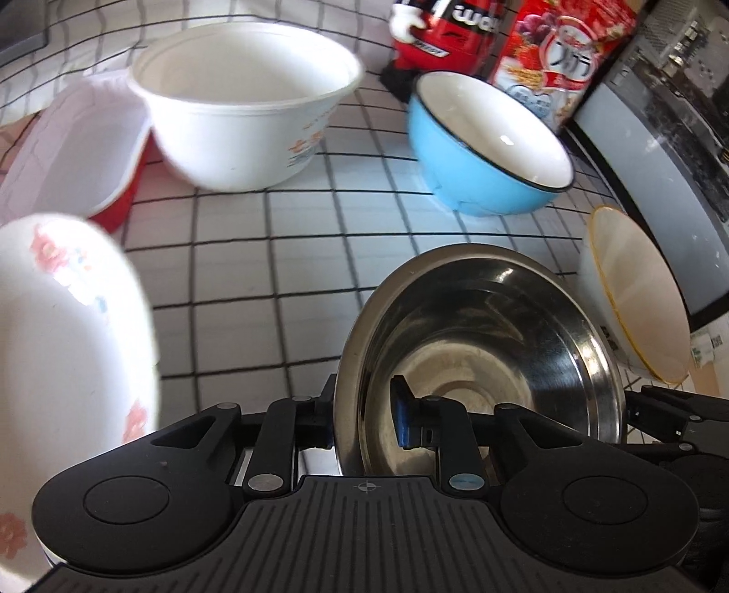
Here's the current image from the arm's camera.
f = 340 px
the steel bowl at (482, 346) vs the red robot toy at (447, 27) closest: The steel bowl.
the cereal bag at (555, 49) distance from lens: 0.245 meters.
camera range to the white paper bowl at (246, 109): 0.135 meters.
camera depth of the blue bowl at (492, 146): 0.266 meters.
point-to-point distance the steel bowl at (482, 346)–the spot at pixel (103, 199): 0.267 meters.
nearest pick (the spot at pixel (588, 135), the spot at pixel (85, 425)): The spot at pixel (85, 425).
